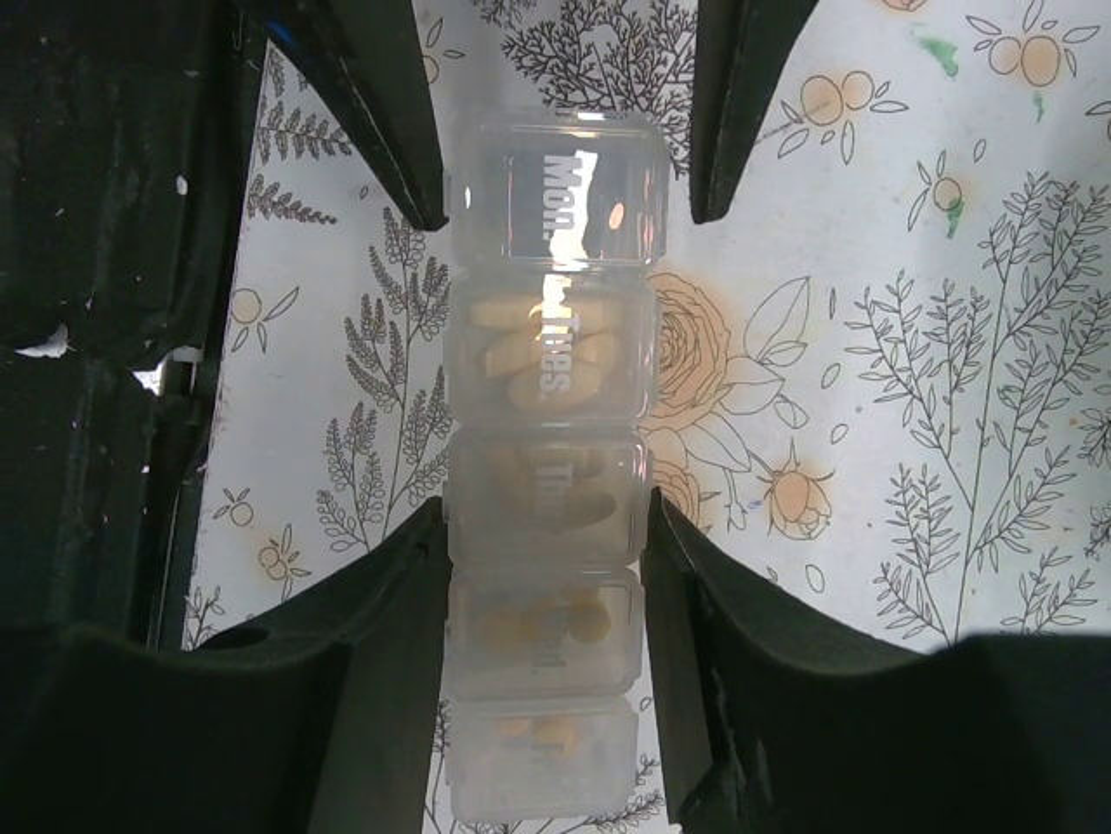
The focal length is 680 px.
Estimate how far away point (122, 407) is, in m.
0.171
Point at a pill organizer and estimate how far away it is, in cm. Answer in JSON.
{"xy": [526, 760], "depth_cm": 14.6}
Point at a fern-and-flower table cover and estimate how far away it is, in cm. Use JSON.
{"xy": [880, 421], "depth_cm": 18.2}
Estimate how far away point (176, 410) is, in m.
0.172
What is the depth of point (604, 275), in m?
0.135
